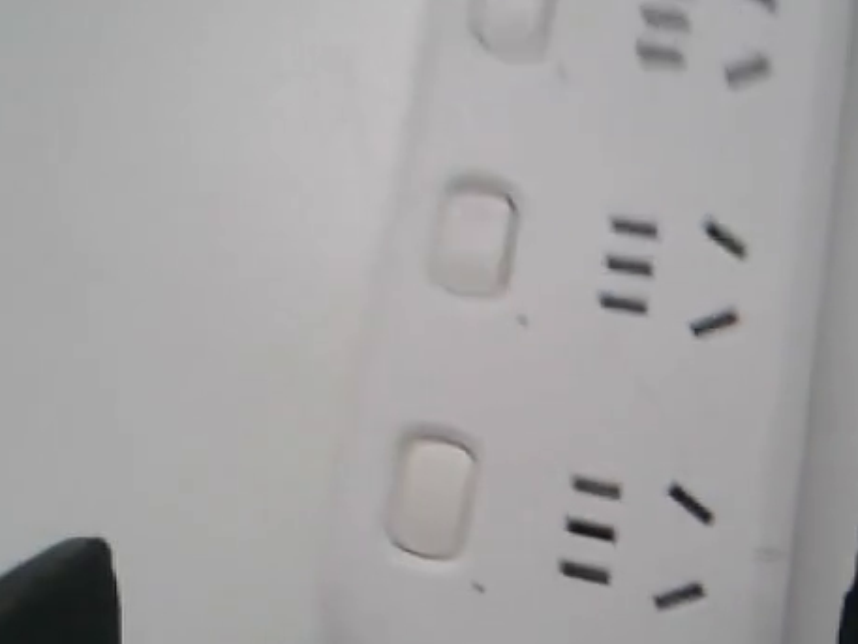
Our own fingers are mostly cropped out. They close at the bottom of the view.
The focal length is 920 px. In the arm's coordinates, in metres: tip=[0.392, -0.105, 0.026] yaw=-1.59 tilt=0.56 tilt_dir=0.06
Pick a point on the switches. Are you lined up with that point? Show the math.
Switches: pixel (430, 494)
Where the gripper would land: (492, 629)
Offset right in the picture ≈ -0.009 m
Offset up in the picture ≈ 0.020 m
Picture right, in the arm's axes = (cos(yaw), sin(yaw)) = (cos(-1.59), sin(-1.59)) = (-0.019, -1.000)
Picture up, in the arm's axes = (-sin(yaw), cos(yaw)) = (1.000, -0.019)
Move = offset right × picture right + offset up × picture up = -0.009 × (-0.019, -1.000) + 0.020 × (1.000, -0.019) = (0.020, 0.009) m
New position = tip + move = (0.392, -0.105) + (0.020, 0.009) = (0.412, -0.096) m
Distance to move = √(0.020² + 0.009²) = 0.022 m
Lined up (within 0.02 m)? 0.022 ≥ 0.02, so no
